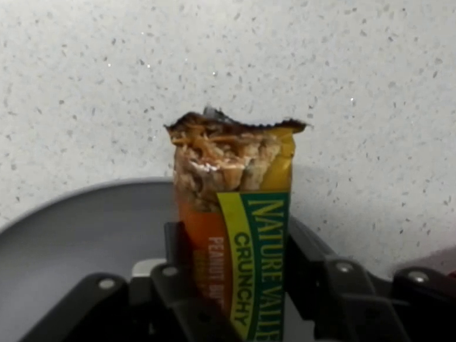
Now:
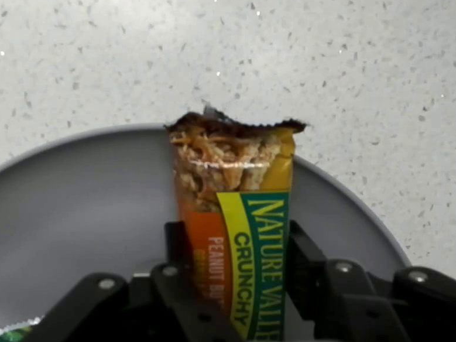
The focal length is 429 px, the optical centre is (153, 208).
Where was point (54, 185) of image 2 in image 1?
[14, 249]
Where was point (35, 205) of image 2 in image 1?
[4, 268]
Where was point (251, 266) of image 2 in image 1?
moved
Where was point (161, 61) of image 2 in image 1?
[73, 125]
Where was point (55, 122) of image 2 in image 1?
[0, 197]
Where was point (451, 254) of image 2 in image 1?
[358, 216]
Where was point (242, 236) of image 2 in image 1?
moved
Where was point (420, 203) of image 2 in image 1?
[322, 182]
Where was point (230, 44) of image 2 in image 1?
[127, 95]
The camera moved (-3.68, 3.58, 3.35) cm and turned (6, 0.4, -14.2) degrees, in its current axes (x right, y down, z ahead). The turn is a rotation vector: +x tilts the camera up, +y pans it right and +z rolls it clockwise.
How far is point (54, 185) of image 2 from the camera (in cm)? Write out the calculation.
Match in image 1: (14, 249)
Lens distortion: small
With the camera's turn undone = (14, 249) rotated by (-6, -0.4, 14.2) degrees = (-2, 258)
Parallax in y = 258 - 185 = 73 px
Pixels from centre = 258 - 208 = 50 px
Depth = (focal length * move down - pixels from centre * move ahead) / parallax = (429 * 3.58 - 50 * 3.35) / 73 = (1535.82 - 167.5) / 73 = 1368.32 / 73 = 18.7 cm
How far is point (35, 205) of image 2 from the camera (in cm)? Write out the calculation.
Match in image 1: (4, 268)
Lens distortion: small
With the camera's turn undone = (4, 268) rotated by (-6, -0.4, 14.2) degrees = (-18, 275)
Parallax in y = 275 - 205 = 70 px
Pixels from centre = 275 - 208 = 67 px
Depth = (focal length * move down - pixels from centre * move ahead) / parallax = (429 * 3.58 - 67 * 3.35) / 70 = (1535.82 - 224.45) / 70 = 1311.37 / 70 = 18.7 cm
